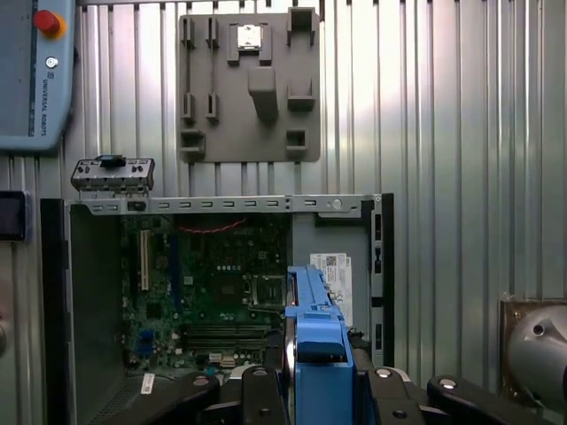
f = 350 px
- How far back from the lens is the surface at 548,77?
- 512 millimetres.
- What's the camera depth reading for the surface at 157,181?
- 526 millimetres.
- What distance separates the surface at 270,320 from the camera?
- 508 millimetres.
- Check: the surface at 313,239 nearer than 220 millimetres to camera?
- No.
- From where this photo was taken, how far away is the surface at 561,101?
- 512 millimetres.
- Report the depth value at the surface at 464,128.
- 515 millimetres.
